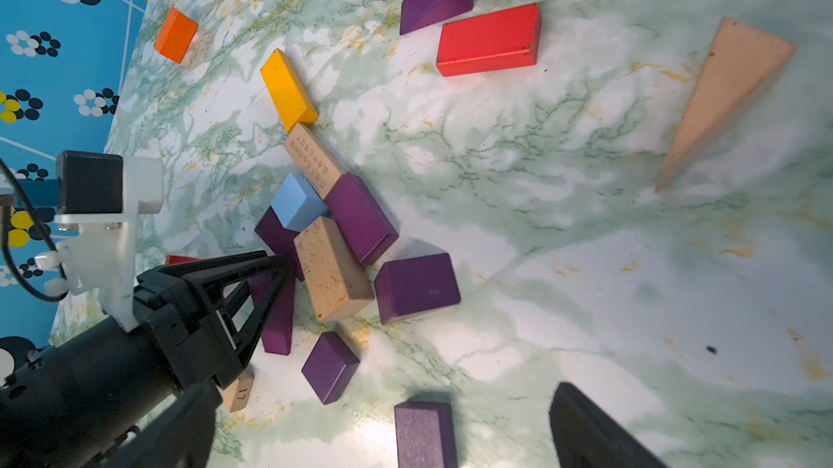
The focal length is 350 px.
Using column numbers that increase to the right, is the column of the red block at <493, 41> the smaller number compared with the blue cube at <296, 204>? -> no
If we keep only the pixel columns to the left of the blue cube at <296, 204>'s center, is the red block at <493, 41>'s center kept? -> no
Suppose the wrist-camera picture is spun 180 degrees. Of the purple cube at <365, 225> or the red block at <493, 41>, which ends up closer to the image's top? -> the purple cube
